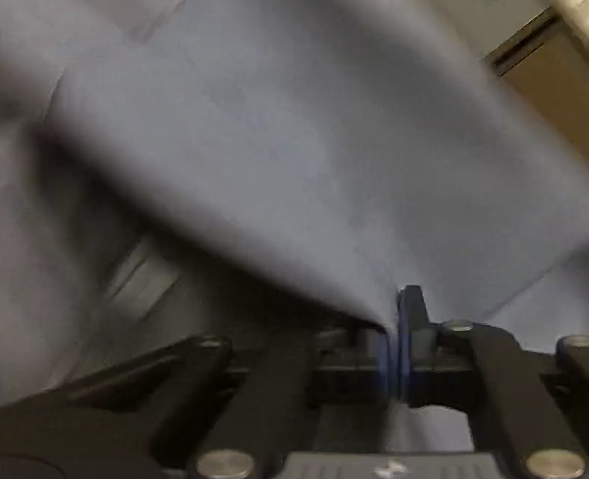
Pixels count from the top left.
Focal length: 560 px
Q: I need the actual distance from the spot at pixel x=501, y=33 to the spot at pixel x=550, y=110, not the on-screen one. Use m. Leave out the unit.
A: 0.24
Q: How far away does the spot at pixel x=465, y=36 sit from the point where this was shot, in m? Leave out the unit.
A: 1.34
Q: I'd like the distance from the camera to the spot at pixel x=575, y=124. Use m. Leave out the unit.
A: 1.30
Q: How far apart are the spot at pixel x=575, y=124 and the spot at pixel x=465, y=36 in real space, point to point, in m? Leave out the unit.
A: 0.38
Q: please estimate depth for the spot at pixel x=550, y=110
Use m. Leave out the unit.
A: 1.31
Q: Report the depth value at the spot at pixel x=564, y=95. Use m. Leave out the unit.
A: 1.27
